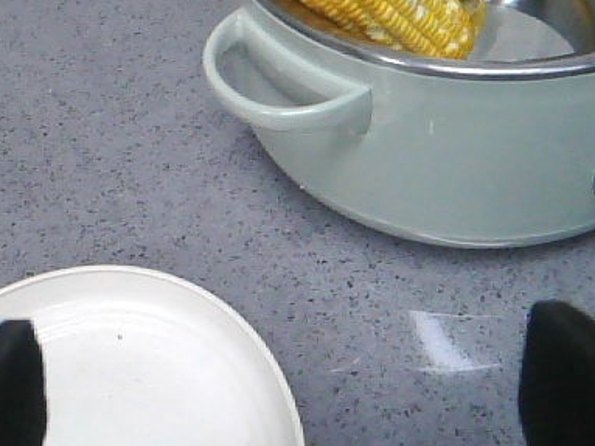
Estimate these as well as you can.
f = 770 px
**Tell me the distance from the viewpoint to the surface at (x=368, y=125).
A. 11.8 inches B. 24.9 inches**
A. 11.8 inches

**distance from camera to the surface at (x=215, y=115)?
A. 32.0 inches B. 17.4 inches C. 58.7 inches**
B. 17.4 inches

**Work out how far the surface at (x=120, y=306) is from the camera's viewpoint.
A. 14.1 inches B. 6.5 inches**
A. 14.1 inches

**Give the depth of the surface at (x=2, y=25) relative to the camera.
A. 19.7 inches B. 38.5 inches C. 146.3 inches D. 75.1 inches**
A. 19.7 inches

